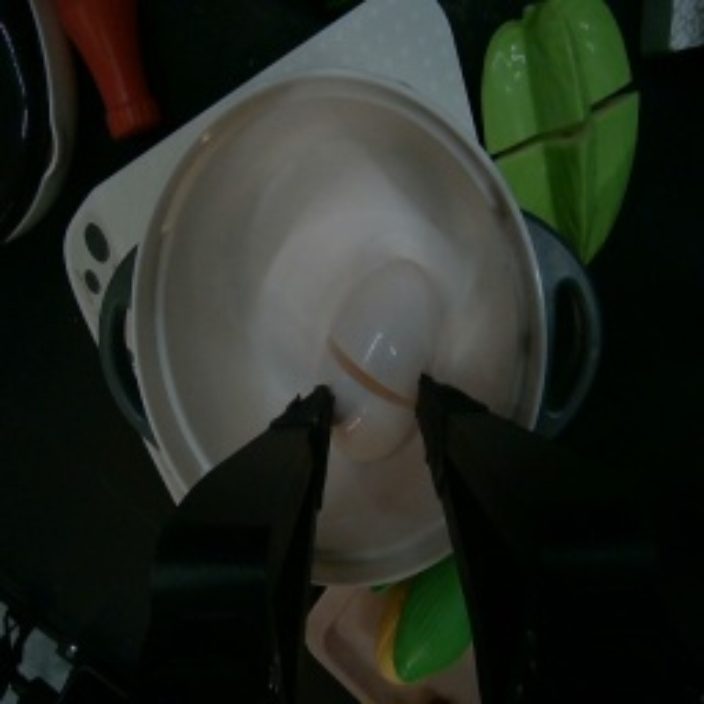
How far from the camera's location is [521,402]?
0.413 feet

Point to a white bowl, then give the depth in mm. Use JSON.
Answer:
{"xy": [248, 221], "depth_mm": 148}

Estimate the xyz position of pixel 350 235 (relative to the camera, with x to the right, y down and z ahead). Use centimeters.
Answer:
(-0.1, -3.1, 15.3)

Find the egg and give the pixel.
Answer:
[383,334]

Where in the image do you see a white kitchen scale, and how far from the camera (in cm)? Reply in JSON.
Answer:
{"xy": [383, 56], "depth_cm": 15.2}

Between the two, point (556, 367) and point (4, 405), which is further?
point (4, 405)

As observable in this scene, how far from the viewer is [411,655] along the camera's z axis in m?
0.22

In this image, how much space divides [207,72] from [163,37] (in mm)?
21

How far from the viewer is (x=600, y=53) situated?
0.469ft

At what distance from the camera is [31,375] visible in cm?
23.4

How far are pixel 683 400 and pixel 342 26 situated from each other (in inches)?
7.62

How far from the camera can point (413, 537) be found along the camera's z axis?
0.15 metres

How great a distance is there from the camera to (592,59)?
143 mm

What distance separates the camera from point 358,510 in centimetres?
15.7

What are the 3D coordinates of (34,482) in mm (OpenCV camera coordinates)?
(-189, 59, 253)

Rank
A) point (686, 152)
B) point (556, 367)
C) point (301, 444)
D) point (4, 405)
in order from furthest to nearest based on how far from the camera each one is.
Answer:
point (4, 405) → point (686, 152) → point (556, 367) → point (301, 444)

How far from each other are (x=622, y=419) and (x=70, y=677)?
0.36m

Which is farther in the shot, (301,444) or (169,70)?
(169,70)

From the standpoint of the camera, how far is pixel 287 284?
160 mm
